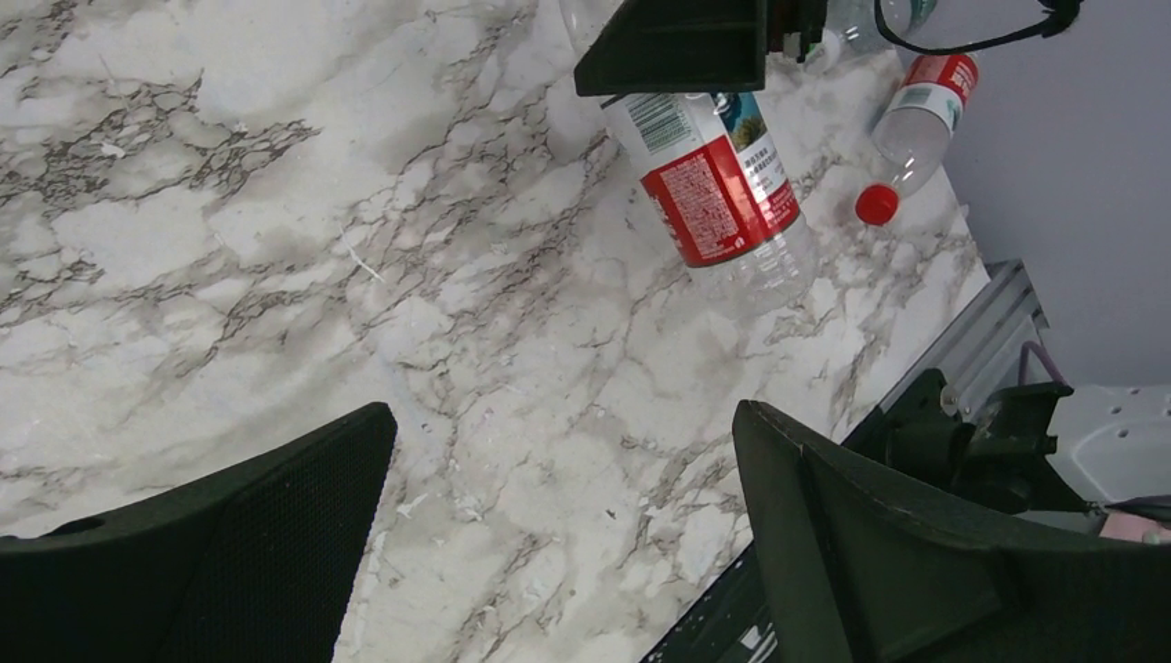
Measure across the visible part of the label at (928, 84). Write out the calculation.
Real span ≈ 5.7 cm
Edges: (907, 75), (965, 101)
Apparent span = √((965 − 907)² + (101 − 75)²) = 64 px
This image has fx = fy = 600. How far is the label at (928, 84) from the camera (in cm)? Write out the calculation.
Distance = focal length × real span ÷ apparent span = 600 × 5.7 ÷ 64 = 53.4 cm
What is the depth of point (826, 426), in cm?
49.7
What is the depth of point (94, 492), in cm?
26.1
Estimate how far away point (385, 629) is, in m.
0.32
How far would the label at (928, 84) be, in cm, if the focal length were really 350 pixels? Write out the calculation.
Distance = focal length × real span ÷ apparent span = 350 × 5.7 ÷ 64 = 31.2 cm
